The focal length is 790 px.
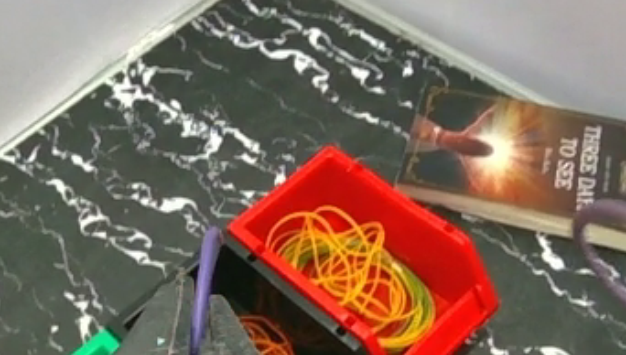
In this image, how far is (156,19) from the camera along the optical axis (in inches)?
34.26

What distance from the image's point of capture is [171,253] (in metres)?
0.692

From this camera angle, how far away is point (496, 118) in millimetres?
785

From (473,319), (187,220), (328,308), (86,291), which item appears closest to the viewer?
(328,308)

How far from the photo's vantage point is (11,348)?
62.9cm

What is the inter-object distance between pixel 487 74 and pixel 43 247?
18.68 inches

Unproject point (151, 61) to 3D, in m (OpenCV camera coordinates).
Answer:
(-0.177, -0.126, 0.845)

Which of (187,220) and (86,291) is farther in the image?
(187,220)

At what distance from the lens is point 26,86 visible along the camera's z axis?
0.776 meters

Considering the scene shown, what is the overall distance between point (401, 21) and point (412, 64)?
0.090 metres

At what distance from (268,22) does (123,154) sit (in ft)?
0.766

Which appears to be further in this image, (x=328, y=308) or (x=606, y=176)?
(x=606, y=176)

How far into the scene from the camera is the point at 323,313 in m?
0.570

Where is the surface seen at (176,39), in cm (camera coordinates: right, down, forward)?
(-15.2, -15.2, 86.5)

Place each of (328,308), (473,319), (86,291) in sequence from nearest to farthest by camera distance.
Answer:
(328,308), (473,319), (86,291)

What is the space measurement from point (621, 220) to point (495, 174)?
0.109 metres

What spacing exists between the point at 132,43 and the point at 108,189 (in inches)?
7.76

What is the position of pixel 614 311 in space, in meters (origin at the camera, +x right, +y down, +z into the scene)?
(0.238, 0.109, 0.669)

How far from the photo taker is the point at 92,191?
73.3 cm

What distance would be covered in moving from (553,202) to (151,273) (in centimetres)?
35.4

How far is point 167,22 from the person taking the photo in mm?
877

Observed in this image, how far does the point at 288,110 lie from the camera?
800 mm
